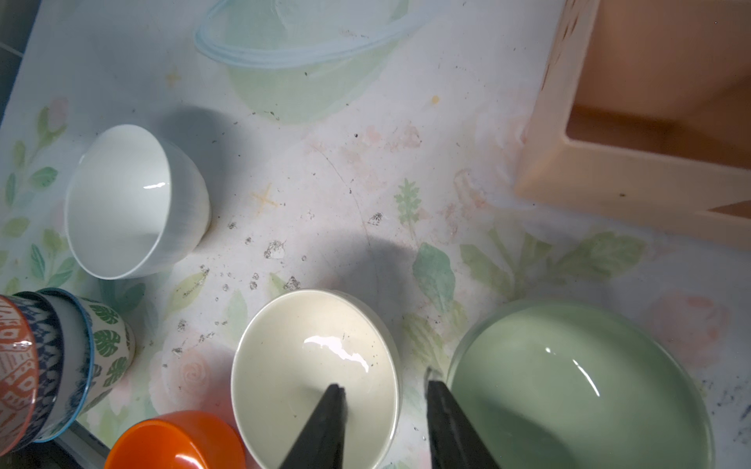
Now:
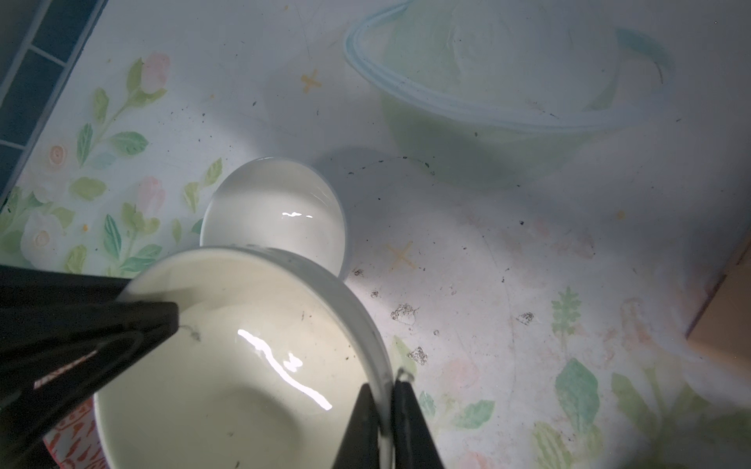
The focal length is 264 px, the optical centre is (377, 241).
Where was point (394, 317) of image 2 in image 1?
[267, 255]
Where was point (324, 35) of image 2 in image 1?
[178, 37]
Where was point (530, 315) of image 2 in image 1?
[379, 215]
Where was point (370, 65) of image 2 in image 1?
[216, 47]
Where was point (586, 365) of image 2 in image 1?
[435, 245]
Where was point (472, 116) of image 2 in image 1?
[300, 60]
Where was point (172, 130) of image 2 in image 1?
[75, 156]
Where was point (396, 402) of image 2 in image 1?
on the gripper
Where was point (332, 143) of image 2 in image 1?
[197, 122]
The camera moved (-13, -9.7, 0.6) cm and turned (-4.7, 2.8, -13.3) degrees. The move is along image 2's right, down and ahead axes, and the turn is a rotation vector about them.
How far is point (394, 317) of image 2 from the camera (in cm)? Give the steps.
In image 1: (267, 255)
Lens distortion: small
Corrected for the turn = (267, 255) rotated by (4.7, -2.8, 13.3) degrees = (254, 206)
Parallax in x = 254 − 394 = -140 px
Pixels from centre = 254 − 377 = -123 px
Depth = (focal length × move right − pixels from centre × move ahead) ÷ parallax = (264 × (-13) − (-123) × 0.6) ÷ (-140) = (-3432 − (-73.8)) ÷ (-140) = -3358.2 ÷ (-140) = 24.0 cm
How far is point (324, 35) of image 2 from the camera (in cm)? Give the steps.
In image 1: (178, 37)
Lens distortion: small, but non-square pixels can throw off triangulation
Depth ≈ 26.8 cm
